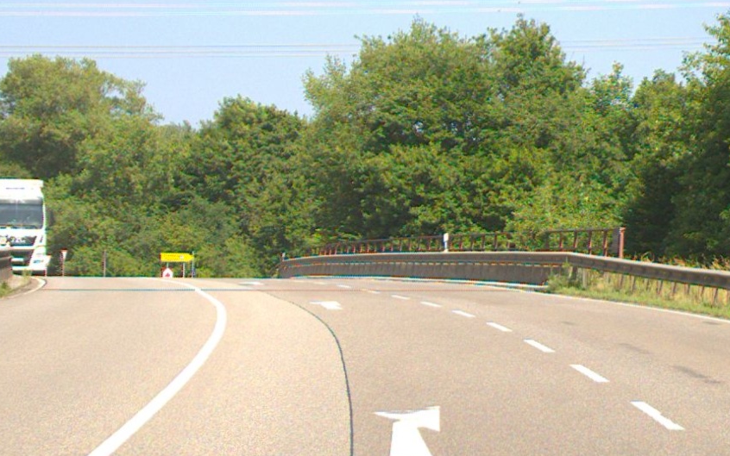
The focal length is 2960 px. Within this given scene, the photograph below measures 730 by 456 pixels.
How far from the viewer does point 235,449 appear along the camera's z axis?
18097 millimetres

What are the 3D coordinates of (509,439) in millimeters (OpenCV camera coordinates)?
(937, 1364, 19163)

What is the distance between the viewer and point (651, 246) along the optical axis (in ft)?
209

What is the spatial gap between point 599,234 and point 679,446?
51.8 meters

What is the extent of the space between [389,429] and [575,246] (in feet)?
154

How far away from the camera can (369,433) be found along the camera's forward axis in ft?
64.4

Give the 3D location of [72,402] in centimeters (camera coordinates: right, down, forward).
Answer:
(-218, 130, 2226)

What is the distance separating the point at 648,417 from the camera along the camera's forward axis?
2135 cm

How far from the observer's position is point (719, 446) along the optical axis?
61.4 feet

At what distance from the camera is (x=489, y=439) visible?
1914 cm

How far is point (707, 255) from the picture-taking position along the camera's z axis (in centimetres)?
6066

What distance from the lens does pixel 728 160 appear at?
65.9 m

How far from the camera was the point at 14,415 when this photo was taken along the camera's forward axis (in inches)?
830

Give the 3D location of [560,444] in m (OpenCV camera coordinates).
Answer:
(1.25, 1.37, 18.79)
